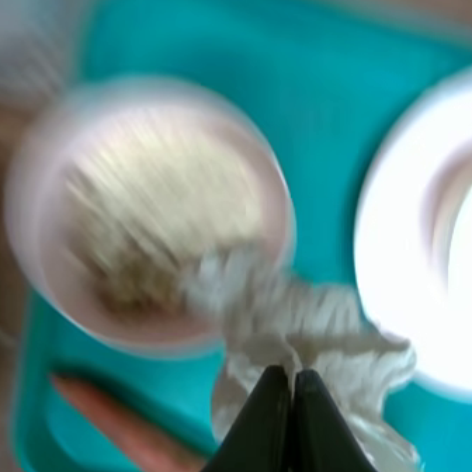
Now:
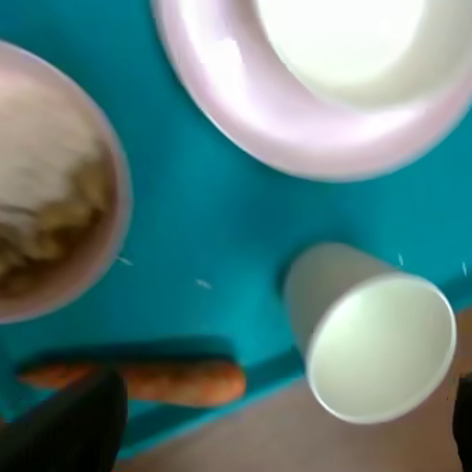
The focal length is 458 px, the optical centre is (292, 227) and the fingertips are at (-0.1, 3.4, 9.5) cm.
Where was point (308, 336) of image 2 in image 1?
out of view
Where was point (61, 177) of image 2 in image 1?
[214, 244]
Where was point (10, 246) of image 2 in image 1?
[142, 277]
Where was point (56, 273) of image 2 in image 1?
[159, 323]
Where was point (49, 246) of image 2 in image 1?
[167, 294]
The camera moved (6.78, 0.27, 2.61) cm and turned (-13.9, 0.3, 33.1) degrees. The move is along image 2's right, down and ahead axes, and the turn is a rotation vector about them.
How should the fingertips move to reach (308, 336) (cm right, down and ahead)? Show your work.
Same point in image 1: out of view, so can't triangulate
Depth by eye ≈ 21.2 cm
Right of the camera = (x - centre x) × depth / focal length = (308 - 292) × 21.2 / 458 = 0.7 cm
Down from the camera = (y - centre y) × depth / focal length = (336 - 227) × 21.2 / 458 = 5.0 cm
Offset = (right, down, depth) - fingertips = (0.7, 5.0, 21.2) - (-0.1, 3.4, 9.5) = (0.8, 1.6, 11.7) cm
Between the fingers? no
